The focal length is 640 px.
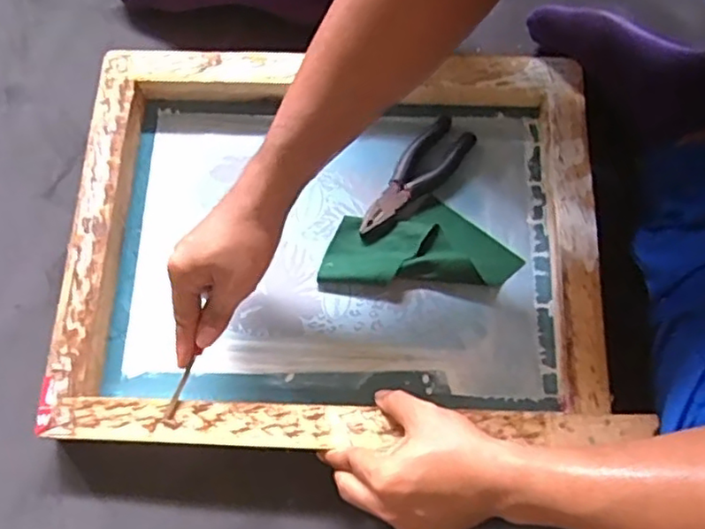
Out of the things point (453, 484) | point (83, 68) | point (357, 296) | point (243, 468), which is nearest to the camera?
point (453, 484)

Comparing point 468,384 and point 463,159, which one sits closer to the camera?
point 468,384

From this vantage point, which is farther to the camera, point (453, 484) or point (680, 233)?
point (680, 233)

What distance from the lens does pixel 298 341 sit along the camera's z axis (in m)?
0.58

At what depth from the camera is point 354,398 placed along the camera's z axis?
0.56m

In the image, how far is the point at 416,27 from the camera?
0.43 m

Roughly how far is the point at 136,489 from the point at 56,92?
1.305 feet

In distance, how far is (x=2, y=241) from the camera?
0.60 m

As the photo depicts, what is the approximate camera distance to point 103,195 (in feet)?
1.92

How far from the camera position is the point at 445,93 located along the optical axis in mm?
624

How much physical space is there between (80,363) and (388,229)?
297 millimetres

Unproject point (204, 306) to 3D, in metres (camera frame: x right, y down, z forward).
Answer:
(-0.122, 0.035, 0.526)

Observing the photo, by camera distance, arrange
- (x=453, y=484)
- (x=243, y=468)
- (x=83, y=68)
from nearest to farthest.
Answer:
1. (x=453, y=484)
2. (x=243, y=468)
3. (x=83, y=68)

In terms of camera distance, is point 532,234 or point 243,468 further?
point 532,234

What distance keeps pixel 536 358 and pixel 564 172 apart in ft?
0.56

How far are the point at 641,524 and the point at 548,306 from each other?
21.8 centimetres

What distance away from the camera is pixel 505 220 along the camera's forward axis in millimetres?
609

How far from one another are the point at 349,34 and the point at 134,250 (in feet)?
1.02

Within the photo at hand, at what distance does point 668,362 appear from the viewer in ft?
1.70

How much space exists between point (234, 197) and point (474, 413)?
262mm

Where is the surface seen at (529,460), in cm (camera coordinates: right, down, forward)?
(12.4, 13.7, 44.7)

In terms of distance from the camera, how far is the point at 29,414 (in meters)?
0.57

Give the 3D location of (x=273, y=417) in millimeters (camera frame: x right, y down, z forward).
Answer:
(-65, 127, 529)
